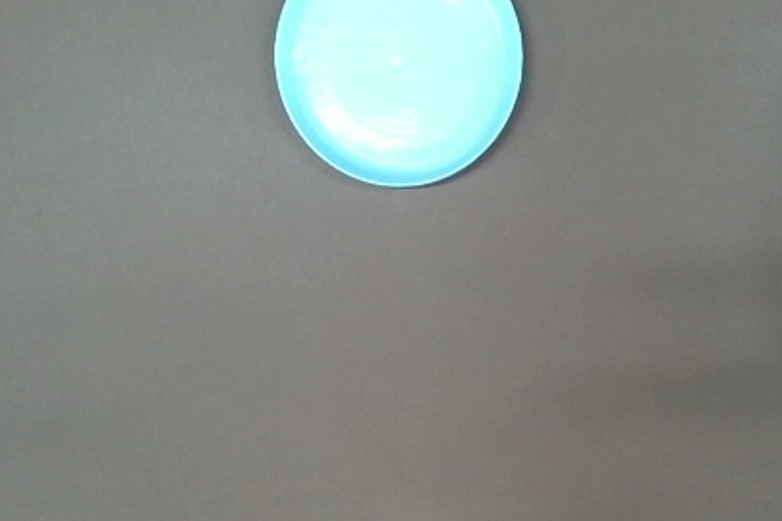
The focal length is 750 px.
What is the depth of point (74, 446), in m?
0.644
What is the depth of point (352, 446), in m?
0.634
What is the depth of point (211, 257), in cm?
60.6
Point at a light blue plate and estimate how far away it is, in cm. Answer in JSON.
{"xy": [400, 33], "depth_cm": 55.7}
